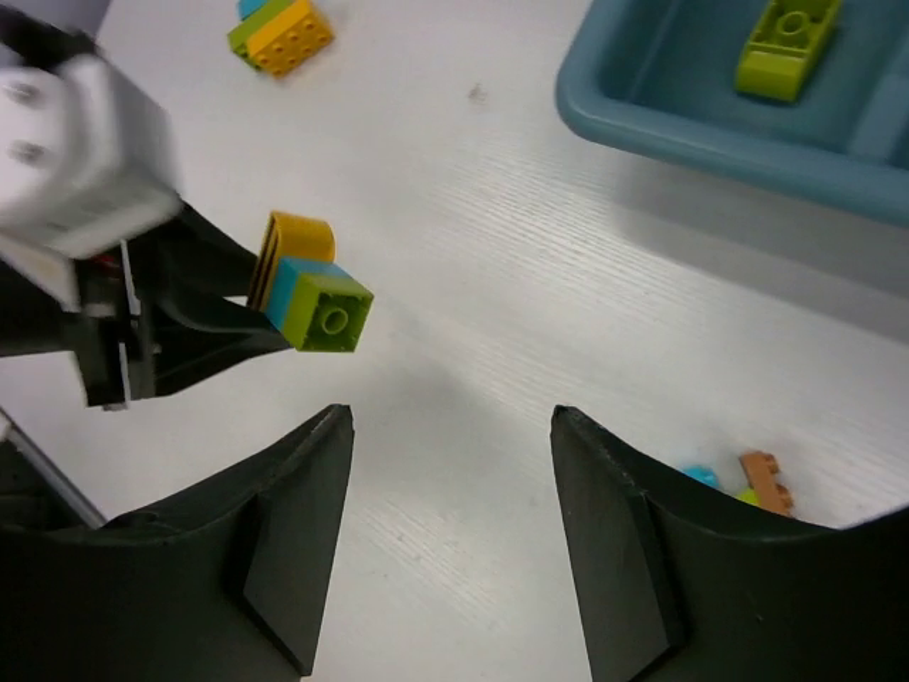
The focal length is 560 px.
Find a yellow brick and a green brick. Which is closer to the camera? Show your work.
Yellow brick: at (298, 31), depth ≈ 43.8 cm
Green brick: at (330, 306), depth ≈ 25.4 cm
Comparison: 25.4 < 43.8
Closer: green brick
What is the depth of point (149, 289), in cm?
19.5
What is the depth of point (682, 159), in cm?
23.9
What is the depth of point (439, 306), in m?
0.376
